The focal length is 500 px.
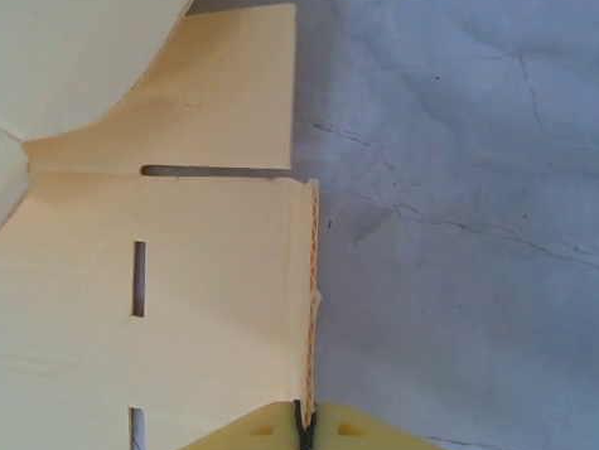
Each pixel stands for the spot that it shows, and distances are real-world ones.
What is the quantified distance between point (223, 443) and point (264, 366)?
0.05 m

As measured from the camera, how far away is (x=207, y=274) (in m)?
0.12

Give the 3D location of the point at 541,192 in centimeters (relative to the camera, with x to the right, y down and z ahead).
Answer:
(5.1, -0.7, 10.3)

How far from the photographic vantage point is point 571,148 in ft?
0.33

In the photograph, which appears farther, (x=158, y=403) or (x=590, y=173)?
(x=158, y=403)

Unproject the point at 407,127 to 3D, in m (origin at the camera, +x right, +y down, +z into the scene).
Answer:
(0.025, -0.022, 0.113)

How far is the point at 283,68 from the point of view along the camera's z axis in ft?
0.39

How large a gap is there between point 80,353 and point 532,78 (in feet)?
0.43

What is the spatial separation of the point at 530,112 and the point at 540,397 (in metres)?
0.06

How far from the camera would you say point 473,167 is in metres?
0.11

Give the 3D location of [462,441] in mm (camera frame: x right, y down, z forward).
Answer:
(36, 48, 106)

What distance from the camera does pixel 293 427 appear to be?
77 mm

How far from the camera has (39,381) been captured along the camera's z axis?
0.460 ft

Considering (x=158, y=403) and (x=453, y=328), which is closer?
(x=453, y=328)

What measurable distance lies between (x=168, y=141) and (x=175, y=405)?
6.8cm

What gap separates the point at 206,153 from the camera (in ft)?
0.41

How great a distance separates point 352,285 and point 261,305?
0.075 feet

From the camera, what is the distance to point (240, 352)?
12.2 cm

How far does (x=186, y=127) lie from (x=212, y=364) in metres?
0.06

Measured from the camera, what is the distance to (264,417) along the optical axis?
0.08 m
